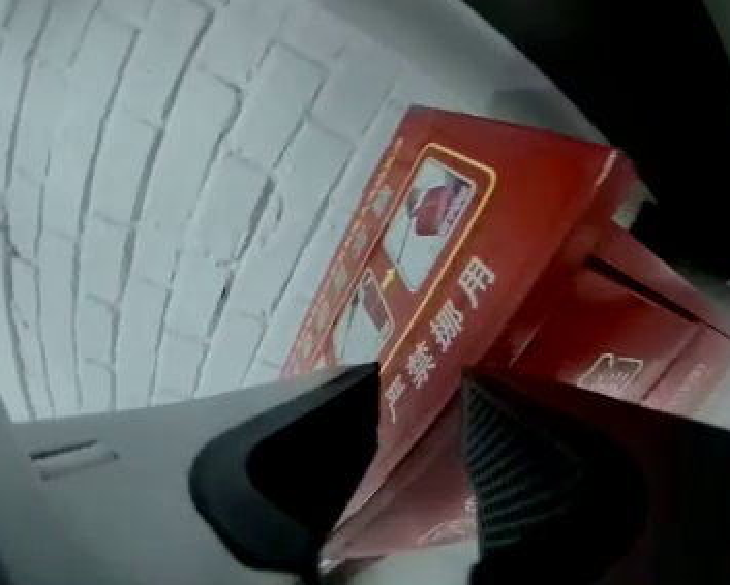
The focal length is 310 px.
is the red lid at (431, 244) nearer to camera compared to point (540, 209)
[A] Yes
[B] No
[B]
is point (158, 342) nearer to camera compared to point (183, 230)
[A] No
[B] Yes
[A]
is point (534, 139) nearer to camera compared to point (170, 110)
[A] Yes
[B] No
[A]
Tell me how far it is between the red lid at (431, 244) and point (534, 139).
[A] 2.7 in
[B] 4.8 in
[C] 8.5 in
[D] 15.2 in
[A]
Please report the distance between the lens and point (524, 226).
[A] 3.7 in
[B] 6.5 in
[A]
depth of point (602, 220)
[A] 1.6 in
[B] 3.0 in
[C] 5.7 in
[B]
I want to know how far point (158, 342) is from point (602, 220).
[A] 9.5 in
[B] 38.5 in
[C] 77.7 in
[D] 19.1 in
[D]
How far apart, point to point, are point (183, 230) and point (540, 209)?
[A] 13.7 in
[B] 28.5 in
[A]
